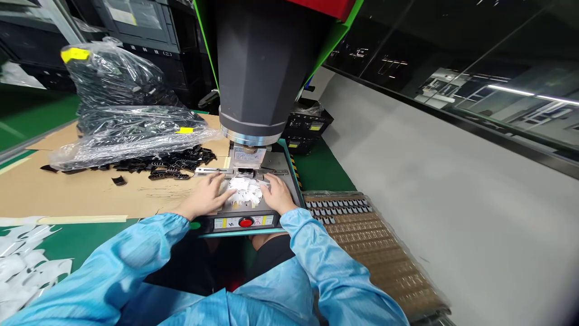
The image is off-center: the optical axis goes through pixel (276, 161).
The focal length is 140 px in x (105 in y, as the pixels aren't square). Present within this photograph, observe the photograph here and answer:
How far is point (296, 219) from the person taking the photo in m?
0.375

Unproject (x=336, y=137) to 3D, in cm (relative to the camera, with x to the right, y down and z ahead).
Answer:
(96.4, -51.4, 230.9)

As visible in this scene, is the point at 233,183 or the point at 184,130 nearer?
the point at 233,183

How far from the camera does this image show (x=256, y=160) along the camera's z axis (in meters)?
0.416

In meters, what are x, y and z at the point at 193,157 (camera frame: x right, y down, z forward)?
(-0.298, -0.019, 0.521)

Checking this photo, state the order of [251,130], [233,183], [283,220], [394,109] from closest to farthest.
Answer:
[251,130] → [283,220] → [233,183] → [394,109]

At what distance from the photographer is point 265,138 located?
345 mm

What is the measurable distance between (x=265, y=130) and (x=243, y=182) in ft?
0.952

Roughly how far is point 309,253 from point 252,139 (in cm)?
37.3

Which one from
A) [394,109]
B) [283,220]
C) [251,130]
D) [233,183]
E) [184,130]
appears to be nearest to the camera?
[251,130]

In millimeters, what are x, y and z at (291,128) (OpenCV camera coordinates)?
(159, -472, 1529)

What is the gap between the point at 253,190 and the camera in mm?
494

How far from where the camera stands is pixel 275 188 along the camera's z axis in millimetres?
435

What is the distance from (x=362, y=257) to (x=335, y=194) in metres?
0.933

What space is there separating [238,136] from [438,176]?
7.657 feet

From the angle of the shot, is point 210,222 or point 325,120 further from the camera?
point 325,120

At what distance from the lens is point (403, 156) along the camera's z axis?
150.9 centimetres

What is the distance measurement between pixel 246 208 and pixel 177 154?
355 millimetres

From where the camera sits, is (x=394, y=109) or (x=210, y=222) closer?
(x=210, y=222)

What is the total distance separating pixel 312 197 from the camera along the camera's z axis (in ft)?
2.796

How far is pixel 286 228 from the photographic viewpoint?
0.383 m

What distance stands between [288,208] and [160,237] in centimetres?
28.7

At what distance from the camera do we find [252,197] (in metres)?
0.472
